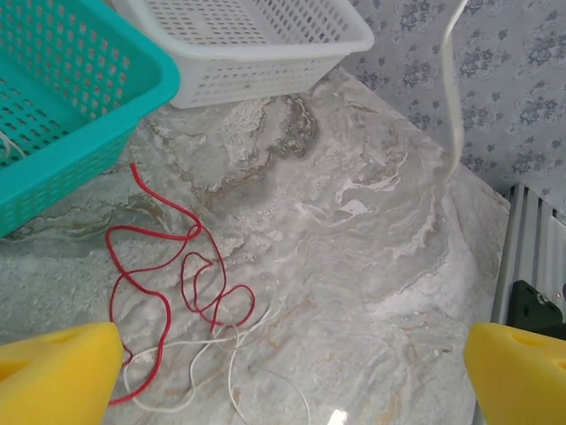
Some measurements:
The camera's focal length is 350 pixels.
So in this frame, is the gripper off to the right or the left of the teal basket at (x=81, y=75)? -> right
Which sideways move, left or right, gets the gripper away from the white basket at (x=236, y=49)? -> right
